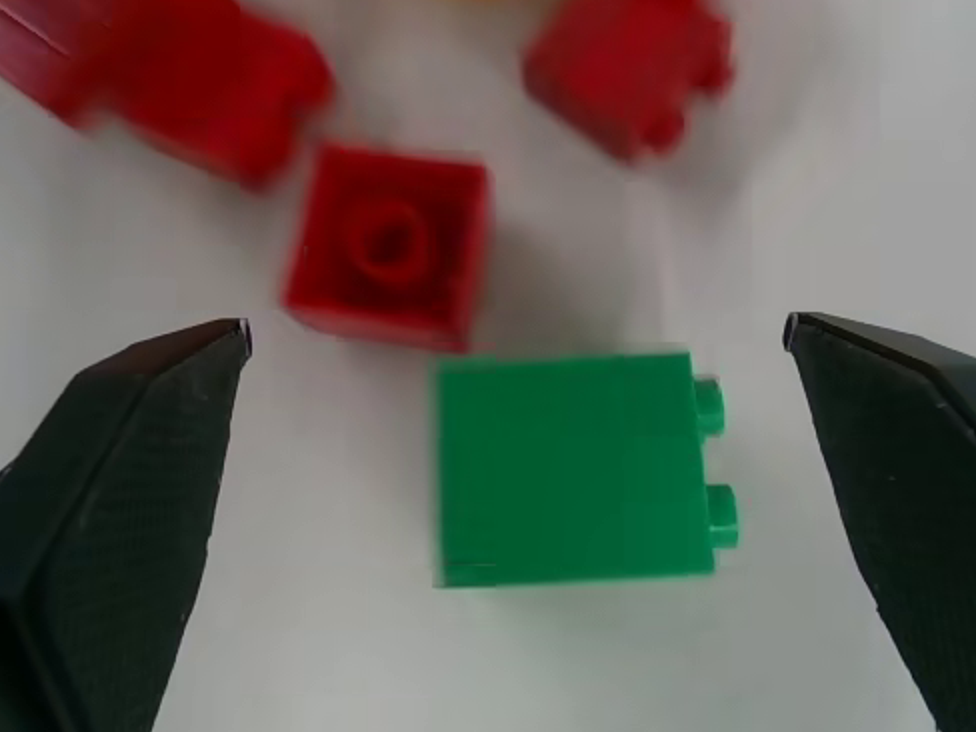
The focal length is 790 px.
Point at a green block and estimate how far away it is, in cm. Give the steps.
Location: (569, 459)
Opposite edges: (439, 473), (703, 464)
Size in pixels = √((703 - 439)² + (473 - 464)²) = 264 px
Physical size ≈ 3.6 cm
Depth = focal length · physical size / size in pixels = 790 · 3.6 / 264 = 10.8 cm
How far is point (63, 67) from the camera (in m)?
0.134
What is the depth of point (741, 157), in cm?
15.4
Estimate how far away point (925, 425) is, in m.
0.073
